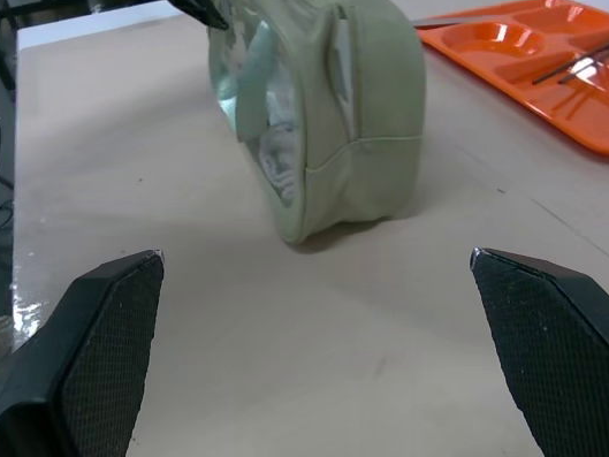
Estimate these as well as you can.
**Question:** Quick one: depth of the spot at pixel [488, 265]? In cm, please. Leave out the unit.
**Answer:** 9.6

**Question:** Quick one: depth of the spot at pixel [501, 221]? In cm, please. Leave out the unit.
**Answer:** 34.1

**Question:** Quick one: depth of the spot at pixel [555, 390]? In cm, please. Leave out the unit.
**Answer:** 7.6

**Question:** Quick one: depth of the spot at pixel [343, 99]? In cm, please. Leave out the unit.
**Answer:** 26.6

